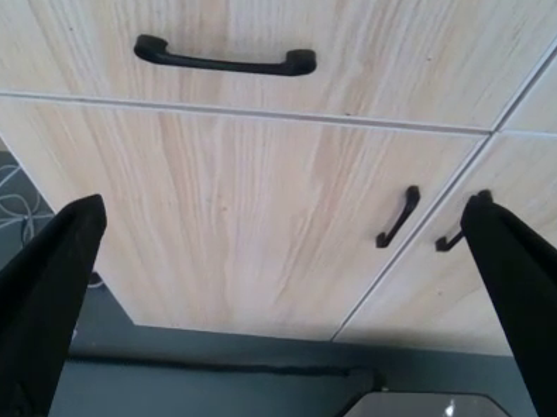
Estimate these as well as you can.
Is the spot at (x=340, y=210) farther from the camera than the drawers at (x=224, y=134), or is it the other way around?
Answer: spot at (x=340, y=210)
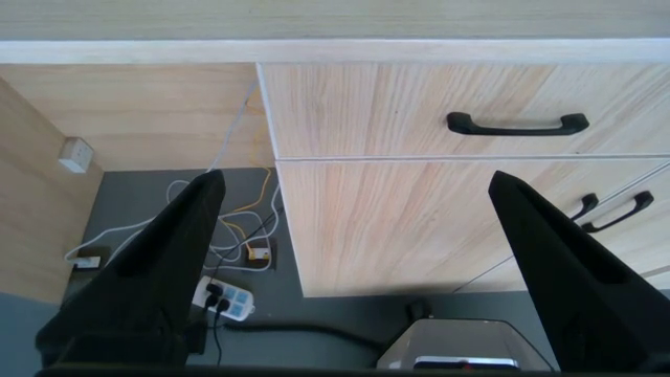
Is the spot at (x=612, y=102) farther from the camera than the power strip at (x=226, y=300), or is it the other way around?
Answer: power strip at (x=226, y=300)
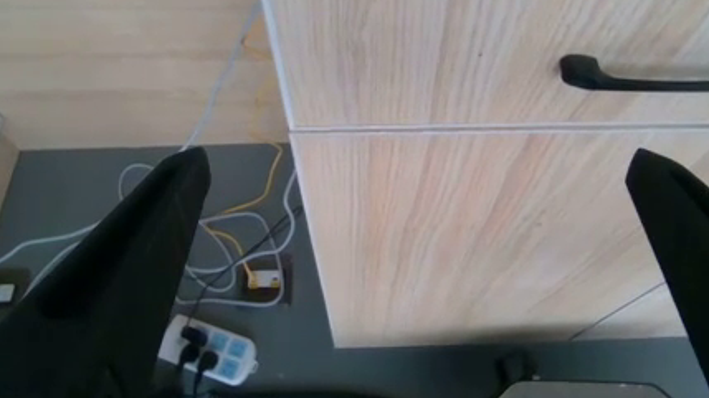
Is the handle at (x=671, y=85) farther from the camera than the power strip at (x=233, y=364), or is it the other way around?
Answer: power strip
